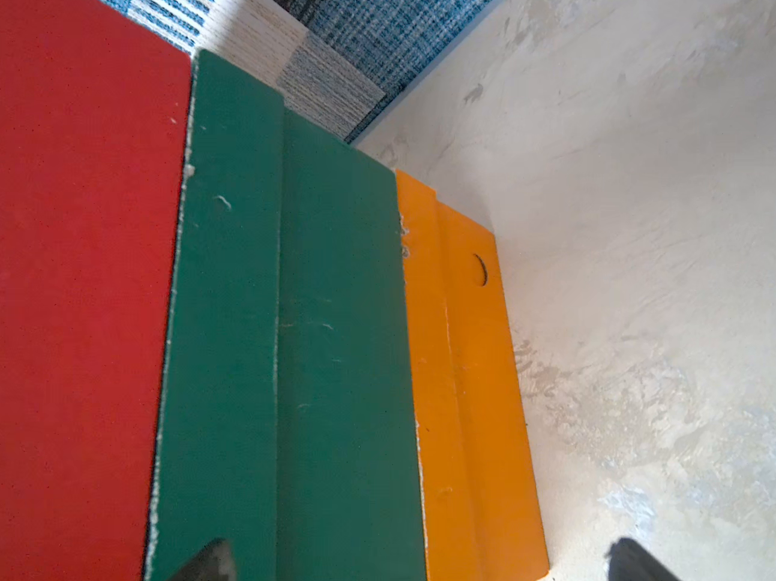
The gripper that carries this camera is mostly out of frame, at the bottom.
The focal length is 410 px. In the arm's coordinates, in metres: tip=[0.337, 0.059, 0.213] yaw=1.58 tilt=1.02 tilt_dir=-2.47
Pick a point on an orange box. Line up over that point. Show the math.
Orange box: at (470, 417)
Going straight down, the gripper lands at: (669, 506)
Error right in the image ≈ -0.090 m
Error up in the image ≈ 0.047 m
Image right, in the arm's axes = (cos(yaw), sin(yaw)) = (cos(1.58), sin(1.58)) = (-0.009, 1.000)
Image up, in the arm's axes = (-sin(yaw), cos(yaw)) = (-1.000, -0.009)
Move = error right × image right + error up × image up = -0.090 × (-0.009, 1.000) + 0.047 × (-1.000, -0.009) = (-0.046, -0.090) m
Target = tip + move = (0.337, 0.059) + (-0.046, -0.090) = (0.291, -0.031) m
Length of the move = √((-0.046)² + (-0.090)²) = 0.101 m
Lined up already (within 0.02 m)? 0.101 ≥ 0.02, so no
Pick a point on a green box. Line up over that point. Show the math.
Green box: at (288, 387)
Going straight down, the gripper lands at: (669, 506)
Error right in the image ≈ -0.087 m
Error up in the image ≈ 0.050 m
Image right, in the arm's axes = (cos(yaw), sin(yaw)) = (cos(1.58), sin(1.58)) = (-0.009, 1.000)
Image up, in the arm's axes = (-sin(yaw), cos(yaw)) = (-1.000, -0.009)
Move = error right × image right + error up × image up = -0.087 × (-0.009, 1.000) + 0.050 × (-1.000, -0.009) = (-0.049, -0.087) m
Target = tip + move = (0.337, 0.059) + (-0.049, -0.087) = (0.288, -0.028) m
Length of the move = √((-0.049)² + (-0.087)²) = 0.100 m
Lined up already (within 0.02 m)? 0.100 ≥ 0.02, so no
